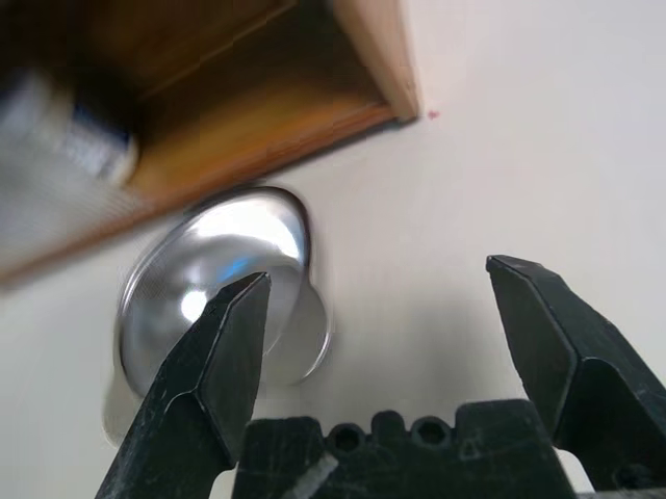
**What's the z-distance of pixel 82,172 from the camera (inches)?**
10.9 inches

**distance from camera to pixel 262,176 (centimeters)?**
25.0 centimeters

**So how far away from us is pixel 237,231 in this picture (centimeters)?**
22.3 centimeters

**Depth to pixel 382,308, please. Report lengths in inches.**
6.9 inches

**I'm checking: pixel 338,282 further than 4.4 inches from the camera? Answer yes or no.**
Yes

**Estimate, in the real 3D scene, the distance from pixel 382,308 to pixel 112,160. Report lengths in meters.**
0.228 meters

